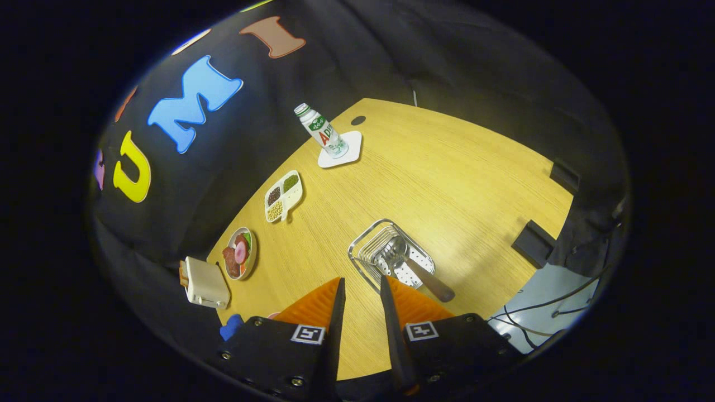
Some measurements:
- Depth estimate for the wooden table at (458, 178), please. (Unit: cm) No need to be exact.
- ~31 centimetres.
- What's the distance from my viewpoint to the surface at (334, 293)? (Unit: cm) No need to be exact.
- ~11 centimetres.
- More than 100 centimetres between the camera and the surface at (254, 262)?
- No.
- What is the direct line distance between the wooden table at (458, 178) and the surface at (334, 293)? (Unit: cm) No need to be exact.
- ~31 centimetres.
